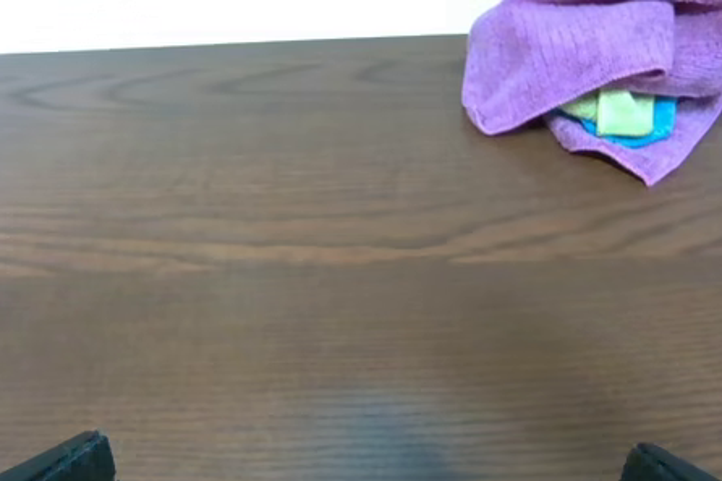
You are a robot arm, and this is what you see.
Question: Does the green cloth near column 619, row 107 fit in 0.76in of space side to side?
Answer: No

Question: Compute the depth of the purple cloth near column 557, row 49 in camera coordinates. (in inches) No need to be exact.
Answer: Close to 15in.

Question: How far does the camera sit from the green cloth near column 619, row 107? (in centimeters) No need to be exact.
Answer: The camera is 37cm from the green cloth near column 619, row 107.

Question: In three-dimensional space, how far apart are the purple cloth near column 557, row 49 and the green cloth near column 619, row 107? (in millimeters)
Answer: Roughly 62mm.

